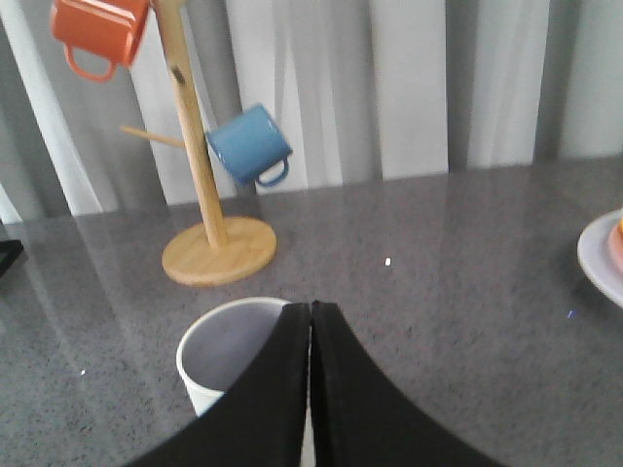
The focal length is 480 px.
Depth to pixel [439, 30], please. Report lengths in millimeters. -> 580 mm.
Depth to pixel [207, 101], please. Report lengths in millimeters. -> 614 mm.
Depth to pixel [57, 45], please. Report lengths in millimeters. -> 577 mm.
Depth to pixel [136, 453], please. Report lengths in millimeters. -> 339 mm.
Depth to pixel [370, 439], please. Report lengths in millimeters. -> 62 mm.
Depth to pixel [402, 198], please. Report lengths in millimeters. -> 626 mm.
